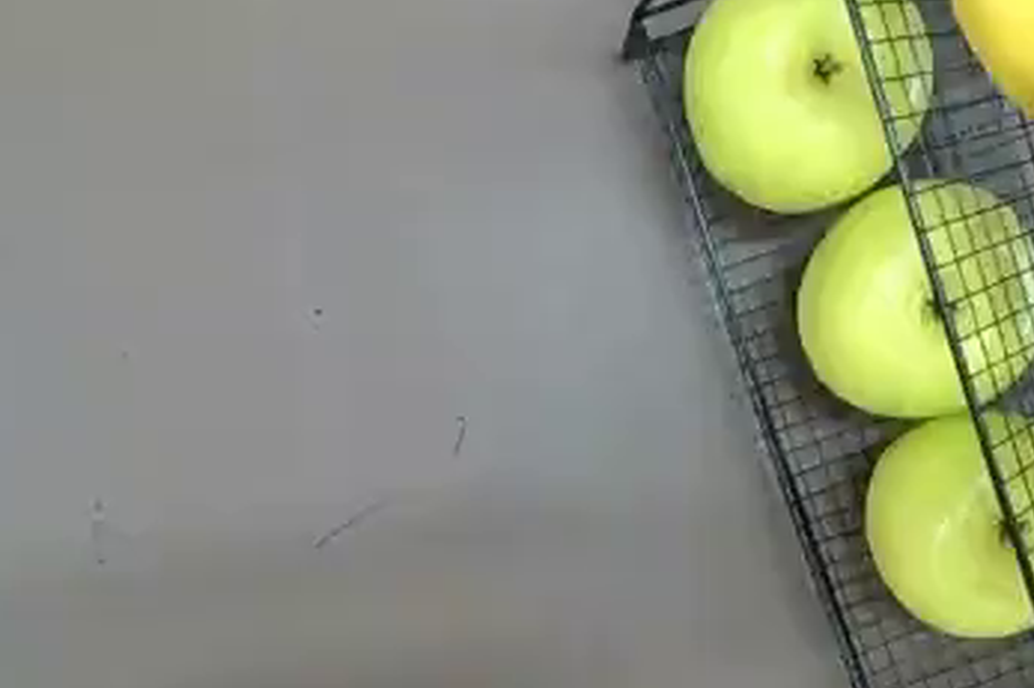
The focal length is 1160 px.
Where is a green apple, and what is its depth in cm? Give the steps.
Location: (782, 117)
Endpoints: (686, 108), (931, 59)
Size in the image = sqrt((931 - 686)^2 + (108 - 59)^2) = 250 px
True size: about 10.7 cm
Depth = focal length * true size / size in the image = 1160 * 10.7 / 250 = 49.6 cm
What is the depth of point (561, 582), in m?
0.612
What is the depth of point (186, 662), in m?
0.611
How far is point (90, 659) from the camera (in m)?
0.610
